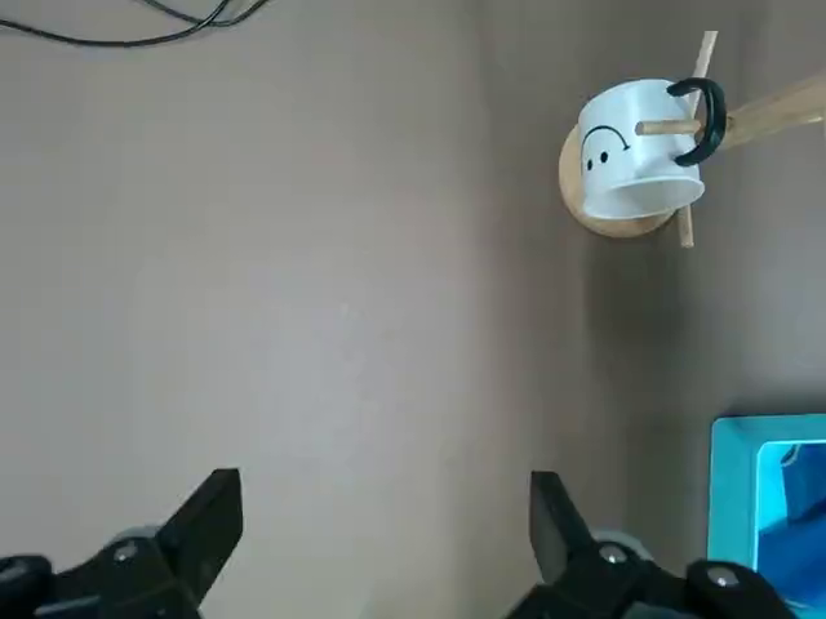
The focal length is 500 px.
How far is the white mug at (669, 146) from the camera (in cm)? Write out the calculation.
Real span ≈ 10.0 cm
Edge pixels: (581, 152), (719, 144)
Span in pixels = √((719 − 581)² + (152 − 144)²) = 138 px
Distance from the camera = focal length × real span / span in pixels = 500 × 10.0 / 138 = 36.2 cm
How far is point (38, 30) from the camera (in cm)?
56.8
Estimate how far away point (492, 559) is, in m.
0.649
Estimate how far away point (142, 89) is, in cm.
57.6
